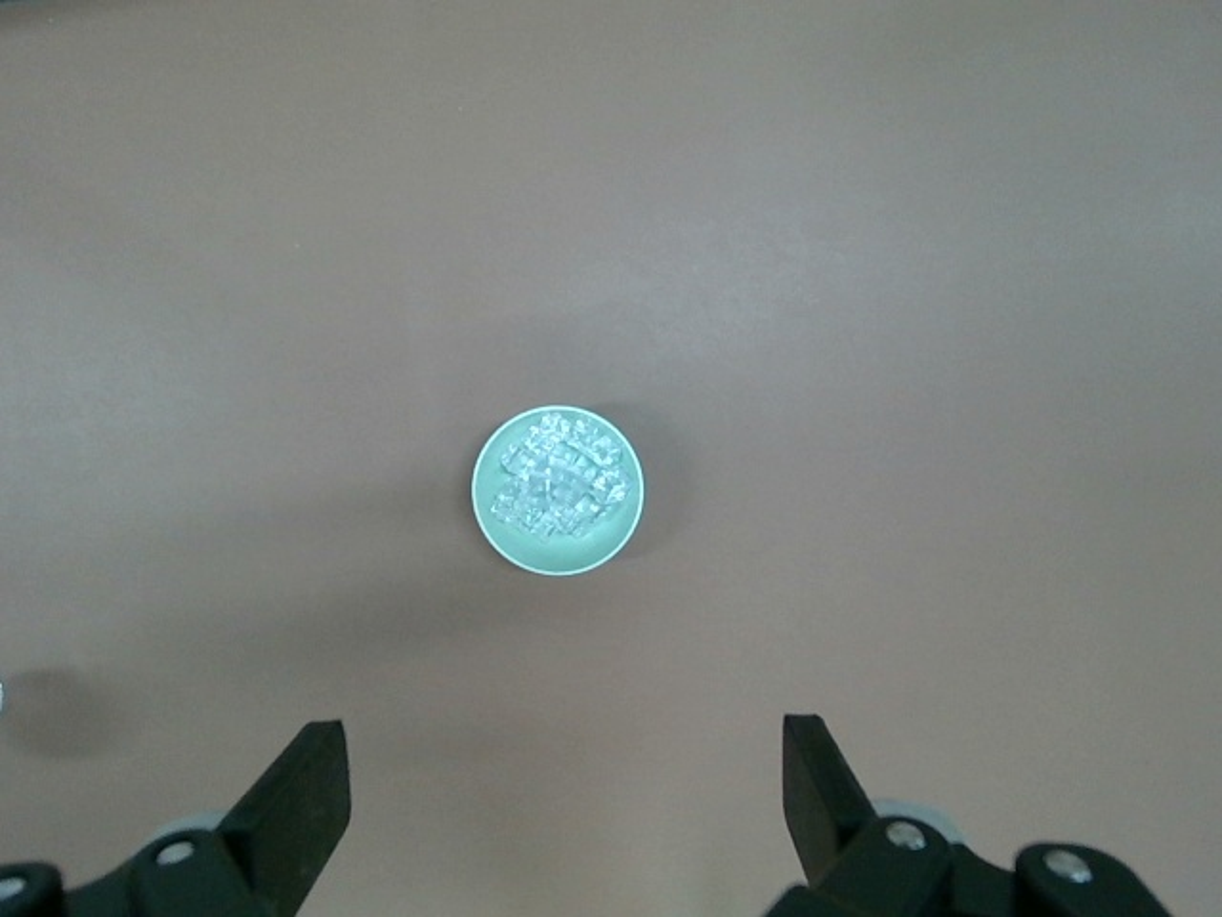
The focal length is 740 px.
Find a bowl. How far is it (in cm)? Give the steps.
Pixel: (560, 493)
Edge pixels: (470, 490), (644, 490)
Apparent size = 644 - 470 = 174 px
Real size ≈ 14.1 cm
Distance = focal length * real size / apparent size = 740 * 14.1 / 174 = 60.0 cm
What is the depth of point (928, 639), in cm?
65.7
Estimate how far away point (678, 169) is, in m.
0.606
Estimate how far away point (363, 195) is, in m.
0.605
